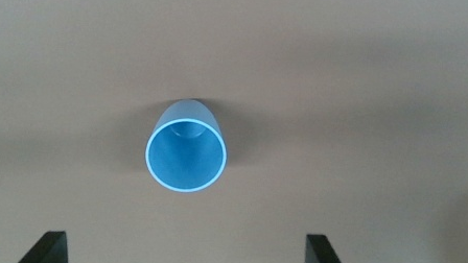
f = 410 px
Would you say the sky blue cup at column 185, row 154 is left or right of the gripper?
My answer: left.
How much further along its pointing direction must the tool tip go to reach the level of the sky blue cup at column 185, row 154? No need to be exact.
Around 0.31 metres to go.
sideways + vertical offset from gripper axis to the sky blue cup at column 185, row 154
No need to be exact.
Go 0.02 metres to the left and 0.04 metres down.
